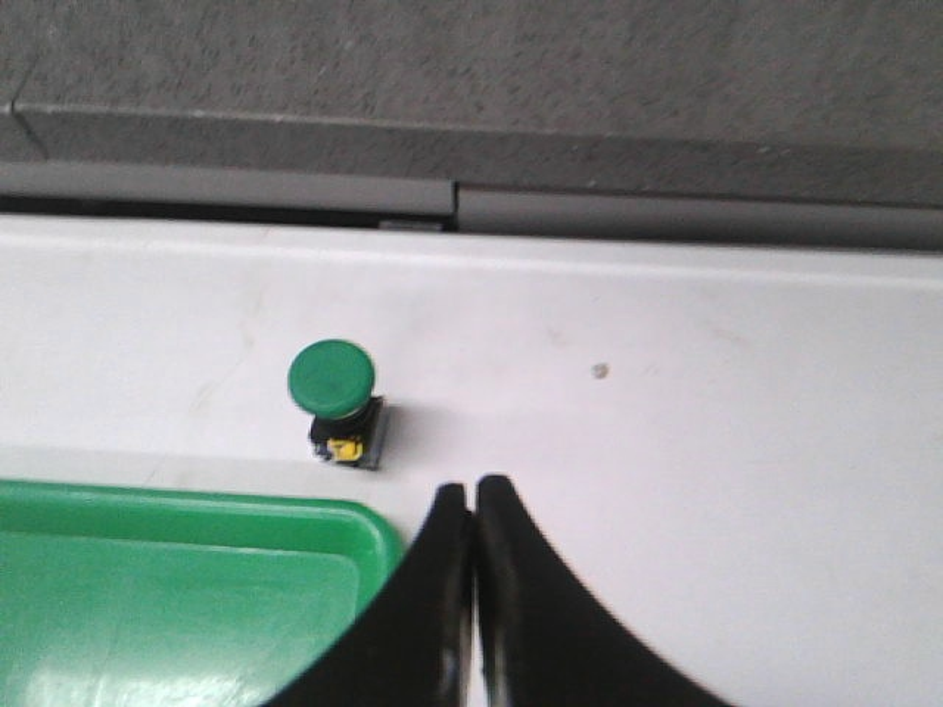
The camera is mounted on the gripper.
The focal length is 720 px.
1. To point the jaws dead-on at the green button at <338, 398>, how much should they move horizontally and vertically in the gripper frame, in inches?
left by 2.3 in / down by 2.5 in
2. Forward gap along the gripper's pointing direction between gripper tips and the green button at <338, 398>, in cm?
18.3 cm
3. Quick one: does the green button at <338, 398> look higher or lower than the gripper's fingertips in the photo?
higher
